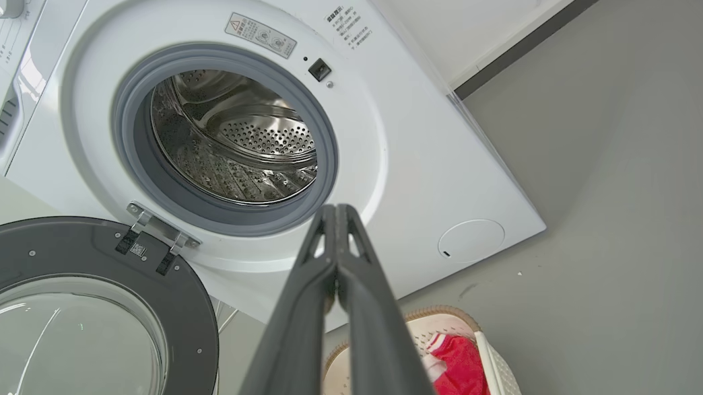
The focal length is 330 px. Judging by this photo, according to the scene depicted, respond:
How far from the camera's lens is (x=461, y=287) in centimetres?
66.8

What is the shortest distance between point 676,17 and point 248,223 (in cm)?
96.7

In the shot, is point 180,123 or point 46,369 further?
point 180,123

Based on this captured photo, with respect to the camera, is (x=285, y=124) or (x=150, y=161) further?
(x=285, y=124)

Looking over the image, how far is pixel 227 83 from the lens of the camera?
2.605 feet

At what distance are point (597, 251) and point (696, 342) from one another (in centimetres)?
16.9

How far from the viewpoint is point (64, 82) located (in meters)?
0.410

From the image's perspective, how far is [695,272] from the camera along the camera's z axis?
44.1cm

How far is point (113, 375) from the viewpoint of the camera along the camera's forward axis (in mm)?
479

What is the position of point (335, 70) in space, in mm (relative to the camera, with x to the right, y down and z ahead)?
(-22, -161, 420)

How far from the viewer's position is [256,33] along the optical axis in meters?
0.391

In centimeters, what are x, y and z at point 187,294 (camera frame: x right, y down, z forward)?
(-29.6, 17.5, 57.8)

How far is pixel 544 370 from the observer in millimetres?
496

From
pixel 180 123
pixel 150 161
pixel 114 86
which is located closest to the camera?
pixel 114 86

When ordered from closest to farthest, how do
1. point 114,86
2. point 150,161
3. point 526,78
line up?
1. point 114,86
2. point 150,161
3. point 526,78

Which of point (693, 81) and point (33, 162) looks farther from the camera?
point (693, 81)

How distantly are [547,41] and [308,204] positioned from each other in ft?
2.783

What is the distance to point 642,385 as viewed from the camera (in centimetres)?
41.4

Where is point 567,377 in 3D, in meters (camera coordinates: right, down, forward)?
(0.302, 0.252, 0.471)

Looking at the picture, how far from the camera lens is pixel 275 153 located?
35.71 inches

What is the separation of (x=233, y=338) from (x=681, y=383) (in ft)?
3.866

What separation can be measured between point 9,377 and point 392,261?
0.602 m

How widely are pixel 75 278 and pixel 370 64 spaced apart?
0.533 meters
